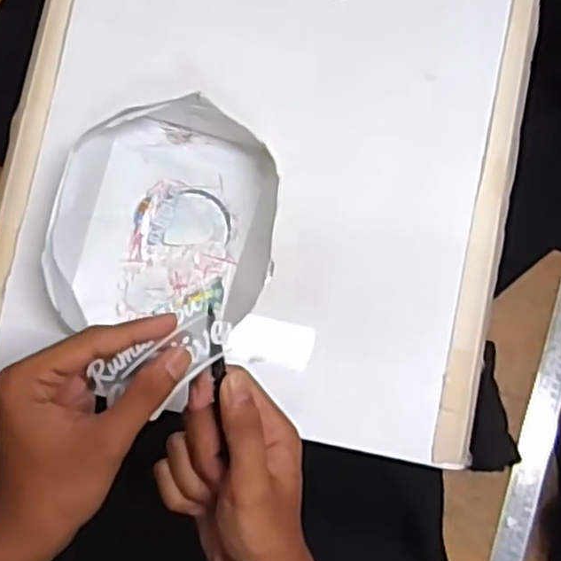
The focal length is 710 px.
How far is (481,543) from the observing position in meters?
0.721

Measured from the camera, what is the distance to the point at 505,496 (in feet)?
2.377

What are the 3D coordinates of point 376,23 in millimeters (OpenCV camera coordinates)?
(76, -211, 587)

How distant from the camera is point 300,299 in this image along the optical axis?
1.821 feet

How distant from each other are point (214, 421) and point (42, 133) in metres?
0.285

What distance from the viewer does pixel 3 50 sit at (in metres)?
0.708

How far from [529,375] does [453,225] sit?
0.248 metres

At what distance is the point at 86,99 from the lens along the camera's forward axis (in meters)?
0.549

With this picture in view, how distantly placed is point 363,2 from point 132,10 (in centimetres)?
19.0

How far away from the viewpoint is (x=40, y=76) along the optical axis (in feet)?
1.799

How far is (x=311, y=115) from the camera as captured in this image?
1.875ft

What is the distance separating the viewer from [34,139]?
541 millimetres

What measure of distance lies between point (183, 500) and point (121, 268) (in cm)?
19.6

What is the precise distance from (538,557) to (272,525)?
44.1 cm

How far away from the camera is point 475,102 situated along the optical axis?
58.6 centimetres

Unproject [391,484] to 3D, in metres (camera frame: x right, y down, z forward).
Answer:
(0.099, 0.187, 0.670)

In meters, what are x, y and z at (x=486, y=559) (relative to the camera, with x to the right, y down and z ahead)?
(0.196, 0.270, 0.717)

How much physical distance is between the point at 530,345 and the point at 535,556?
0.669 ft
